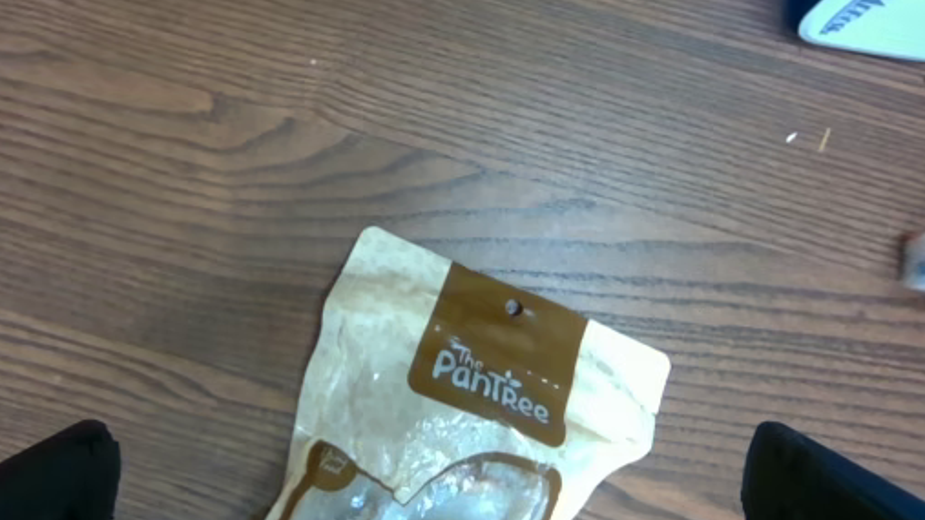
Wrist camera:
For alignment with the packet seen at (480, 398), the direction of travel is right.
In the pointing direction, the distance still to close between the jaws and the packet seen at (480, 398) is 0.14 meters.
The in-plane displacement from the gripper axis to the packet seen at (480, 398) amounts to 0.03 meters to the right and 0.11 meters down.
